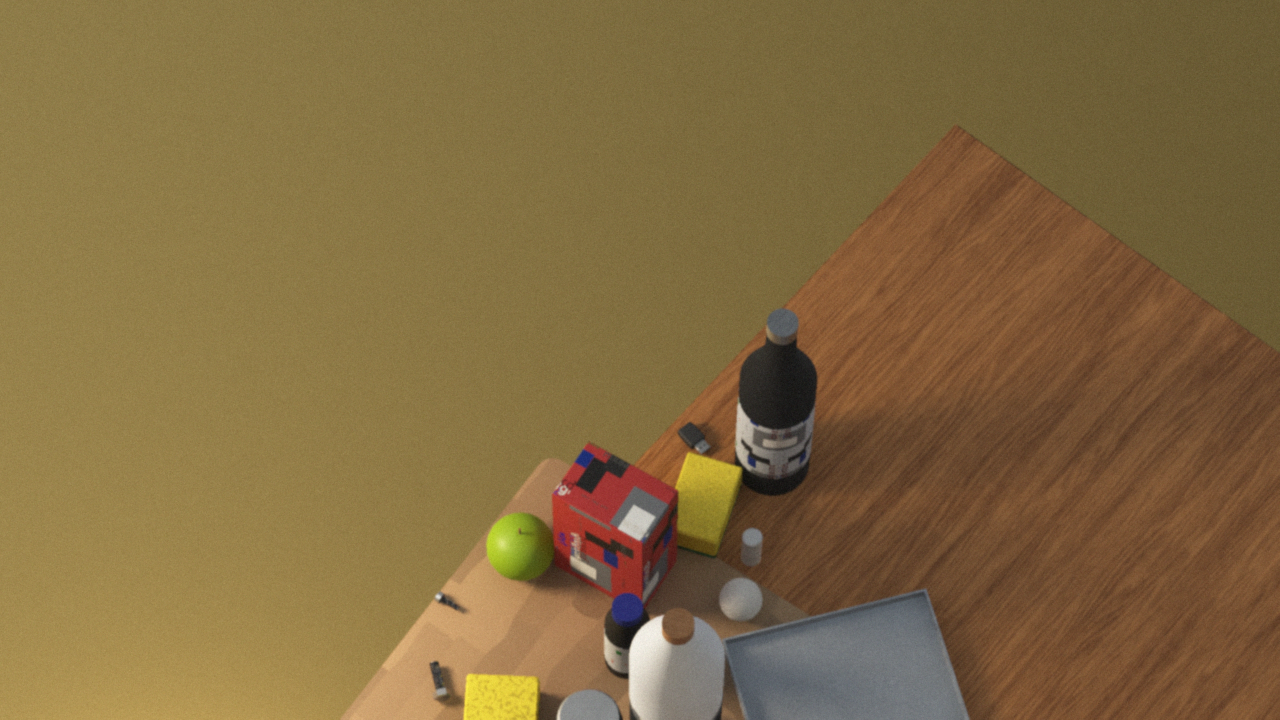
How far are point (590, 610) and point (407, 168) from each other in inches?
43.42

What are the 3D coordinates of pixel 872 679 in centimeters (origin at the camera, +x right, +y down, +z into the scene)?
(22.9, 31.5, 369.7)

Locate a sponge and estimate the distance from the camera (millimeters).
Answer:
(705, 503), 3745 millimeters

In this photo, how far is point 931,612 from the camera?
3719 mm

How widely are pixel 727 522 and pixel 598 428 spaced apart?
0.77 m

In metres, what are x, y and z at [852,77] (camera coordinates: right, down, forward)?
(0.269, -0.358, 4.756)

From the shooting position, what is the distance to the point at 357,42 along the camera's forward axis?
4778 millimetres

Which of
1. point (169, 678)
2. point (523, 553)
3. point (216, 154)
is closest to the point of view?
point (523, 553)

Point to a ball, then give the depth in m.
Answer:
[740,599], 3.695 m

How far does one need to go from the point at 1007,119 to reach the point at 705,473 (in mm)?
1126

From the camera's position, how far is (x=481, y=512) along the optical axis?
4.47 meters

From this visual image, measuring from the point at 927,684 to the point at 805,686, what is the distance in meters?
0.12

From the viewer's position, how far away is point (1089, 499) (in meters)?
3.79

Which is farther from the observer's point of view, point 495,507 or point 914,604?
point 495,507

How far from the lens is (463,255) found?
4.63 meters

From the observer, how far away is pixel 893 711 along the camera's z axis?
3.68 m

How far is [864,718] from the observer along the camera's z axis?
3678mm

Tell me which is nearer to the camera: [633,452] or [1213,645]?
[1213,645]

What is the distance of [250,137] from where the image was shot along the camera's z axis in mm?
4713
